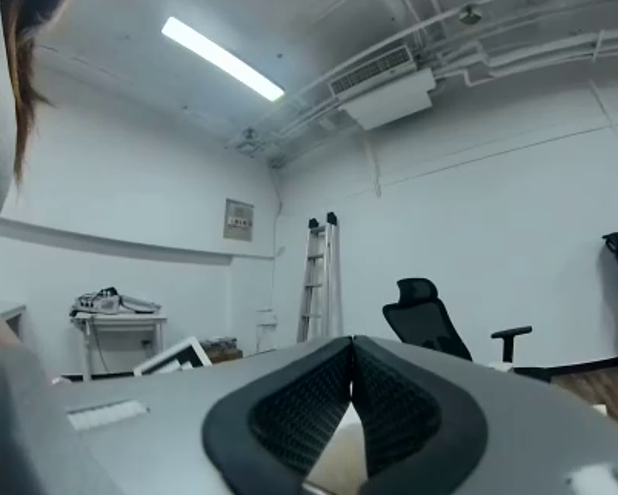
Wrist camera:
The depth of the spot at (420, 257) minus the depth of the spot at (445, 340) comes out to 90 centimeters.
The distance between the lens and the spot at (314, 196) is 305 centimeters.
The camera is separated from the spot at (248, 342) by 296 centimeters.
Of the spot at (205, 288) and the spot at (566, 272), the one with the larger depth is the spot at (205, 288).
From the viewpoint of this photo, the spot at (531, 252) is 134 centimeters away.
